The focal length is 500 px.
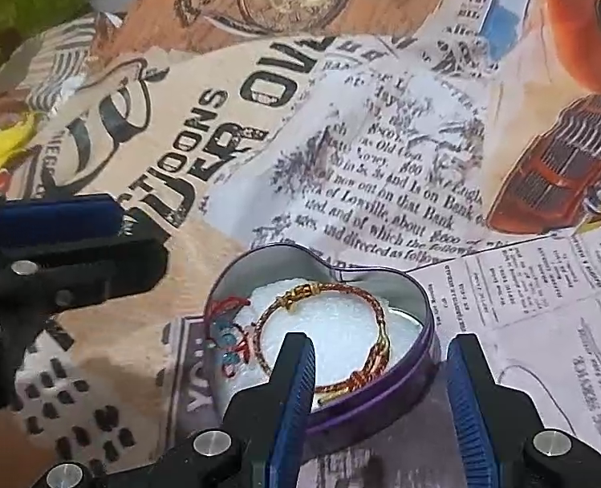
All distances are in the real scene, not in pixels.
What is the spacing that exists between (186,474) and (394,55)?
34.3cm

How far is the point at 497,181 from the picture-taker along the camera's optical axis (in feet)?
0.883

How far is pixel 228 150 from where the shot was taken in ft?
1.055

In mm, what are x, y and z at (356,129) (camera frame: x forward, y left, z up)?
(298, -34, 70)

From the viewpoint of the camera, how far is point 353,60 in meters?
0.327

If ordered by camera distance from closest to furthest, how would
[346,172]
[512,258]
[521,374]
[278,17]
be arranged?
[521,374] → [512,258] → [346,172] → [278,17]

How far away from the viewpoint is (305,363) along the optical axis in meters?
0.108

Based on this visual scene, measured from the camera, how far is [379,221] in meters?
0.272

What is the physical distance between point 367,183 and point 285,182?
4.8 centimetres

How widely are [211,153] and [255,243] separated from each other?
8.2cm

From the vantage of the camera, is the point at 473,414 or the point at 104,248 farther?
the point at 104,248

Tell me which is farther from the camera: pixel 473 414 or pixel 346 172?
pixel 346 172

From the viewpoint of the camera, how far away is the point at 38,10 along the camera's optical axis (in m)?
1.335

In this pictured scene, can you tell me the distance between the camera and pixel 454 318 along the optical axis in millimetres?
226

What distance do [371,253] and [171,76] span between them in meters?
0.216

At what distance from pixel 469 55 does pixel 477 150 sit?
8.53 inches

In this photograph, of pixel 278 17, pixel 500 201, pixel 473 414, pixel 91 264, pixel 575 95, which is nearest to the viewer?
pixel 473 414

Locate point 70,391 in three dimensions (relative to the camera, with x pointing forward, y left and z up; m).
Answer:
(0.215, 0.113, -0.070)

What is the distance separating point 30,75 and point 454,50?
0.944 m

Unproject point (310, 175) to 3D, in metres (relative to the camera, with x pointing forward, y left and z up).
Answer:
(0.290, -0.006, 0.040)

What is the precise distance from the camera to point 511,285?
8.96 inches

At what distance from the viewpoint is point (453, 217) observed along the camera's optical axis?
268 millimetres

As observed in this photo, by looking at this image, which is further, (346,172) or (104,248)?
(346,172)
